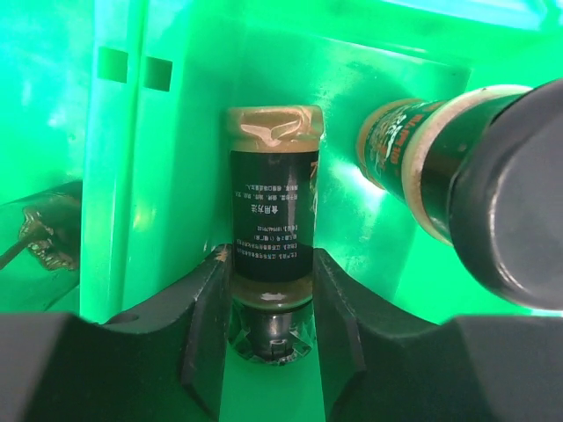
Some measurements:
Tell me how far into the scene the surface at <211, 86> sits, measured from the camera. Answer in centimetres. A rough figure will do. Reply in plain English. It's roughly 11 cm from the lens.
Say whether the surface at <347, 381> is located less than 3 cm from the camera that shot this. no
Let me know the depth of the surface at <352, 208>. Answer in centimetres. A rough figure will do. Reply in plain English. Maybe 17 cm.
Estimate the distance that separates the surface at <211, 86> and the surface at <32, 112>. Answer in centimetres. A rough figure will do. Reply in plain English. I get 10 cm.
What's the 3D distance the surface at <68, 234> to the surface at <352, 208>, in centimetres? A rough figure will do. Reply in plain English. About 12 cm, straight-line.
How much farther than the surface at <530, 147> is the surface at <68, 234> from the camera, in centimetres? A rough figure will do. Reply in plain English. It's 8 cm farther away.
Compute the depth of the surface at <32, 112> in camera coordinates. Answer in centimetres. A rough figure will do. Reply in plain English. 16 cm or so.
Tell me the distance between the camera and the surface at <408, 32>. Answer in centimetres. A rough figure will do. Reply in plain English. Looks like 12 cm.
